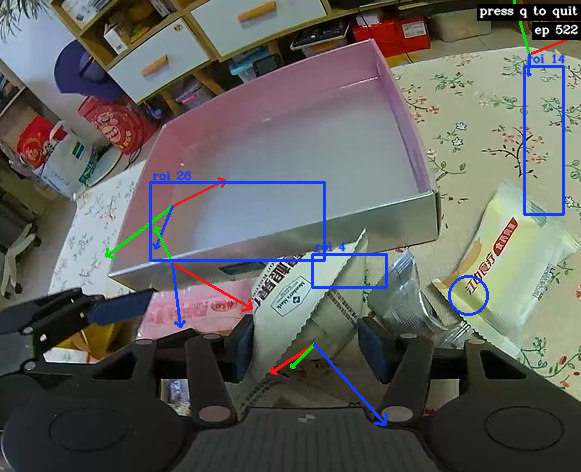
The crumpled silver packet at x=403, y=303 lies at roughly 0.147 m from the camera.
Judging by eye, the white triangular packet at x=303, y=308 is 0.134 m from the camera.
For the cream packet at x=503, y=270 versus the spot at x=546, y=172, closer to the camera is the cream packet at x=503, y=270.
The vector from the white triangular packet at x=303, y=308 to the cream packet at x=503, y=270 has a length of 0.107 m.
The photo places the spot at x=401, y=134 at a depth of 0.226 m.
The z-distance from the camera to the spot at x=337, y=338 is 0.147 m.
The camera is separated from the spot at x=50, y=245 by 1.385 m.
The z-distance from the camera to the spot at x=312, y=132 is 0.273 m.
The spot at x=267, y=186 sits 0.262 m from the camera.
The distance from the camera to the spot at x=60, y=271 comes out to 0.399 m.
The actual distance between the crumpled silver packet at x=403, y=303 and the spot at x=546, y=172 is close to 0.144 m.
